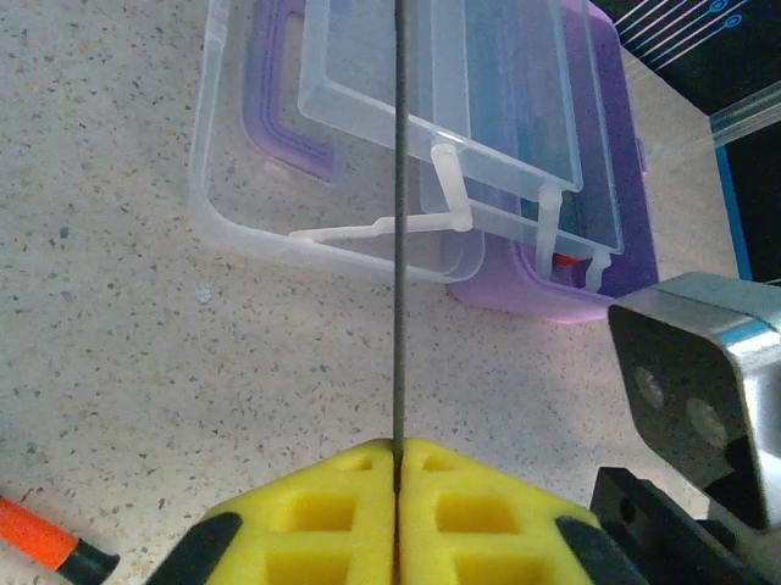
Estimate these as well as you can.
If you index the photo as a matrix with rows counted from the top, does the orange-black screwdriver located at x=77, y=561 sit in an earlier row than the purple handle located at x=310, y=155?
No
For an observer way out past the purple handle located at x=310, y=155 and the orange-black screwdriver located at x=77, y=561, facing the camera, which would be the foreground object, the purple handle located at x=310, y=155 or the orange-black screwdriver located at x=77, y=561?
The purple handle
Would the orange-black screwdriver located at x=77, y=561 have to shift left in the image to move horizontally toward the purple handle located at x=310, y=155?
No
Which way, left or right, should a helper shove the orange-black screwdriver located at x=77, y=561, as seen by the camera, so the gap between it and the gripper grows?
Left
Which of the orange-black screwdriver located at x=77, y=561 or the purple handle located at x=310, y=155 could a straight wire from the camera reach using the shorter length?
The orange-black screwdriver
